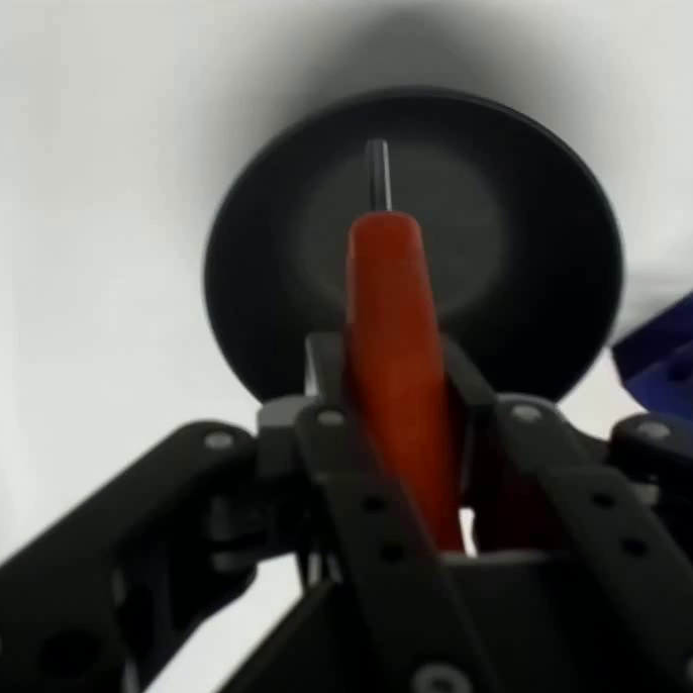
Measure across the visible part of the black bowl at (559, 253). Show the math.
Real span ≈ 16.2 cm
Edges: (207, 243), (620, 243)
Apparent span = 620 - 207 = 413 px
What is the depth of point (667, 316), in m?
0.353
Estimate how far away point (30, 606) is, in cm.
8.4
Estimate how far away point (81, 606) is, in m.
0.085
